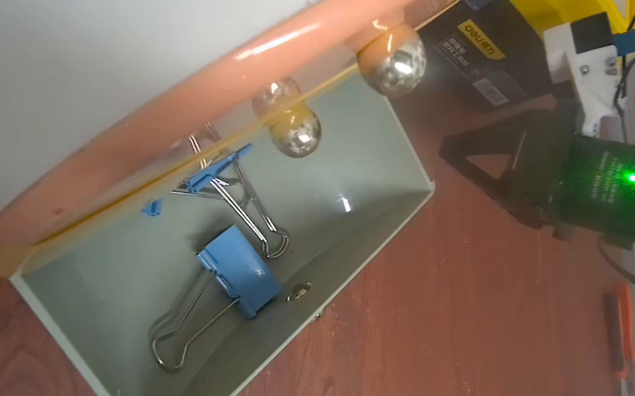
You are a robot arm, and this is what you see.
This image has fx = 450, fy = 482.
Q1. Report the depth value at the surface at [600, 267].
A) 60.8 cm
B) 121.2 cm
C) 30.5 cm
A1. A

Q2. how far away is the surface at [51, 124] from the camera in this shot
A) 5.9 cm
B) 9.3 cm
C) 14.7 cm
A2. B

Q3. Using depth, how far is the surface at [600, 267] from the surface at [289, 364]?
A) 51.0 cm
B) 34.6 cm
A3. A

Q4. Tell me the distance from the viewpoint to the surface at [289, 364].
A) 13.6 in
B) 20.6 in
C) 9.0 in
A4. A

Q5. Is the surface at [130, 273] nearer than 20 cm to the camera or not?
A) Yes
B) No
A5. B

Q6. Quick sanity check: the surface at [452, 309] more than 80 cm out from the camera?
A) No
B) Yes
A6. A

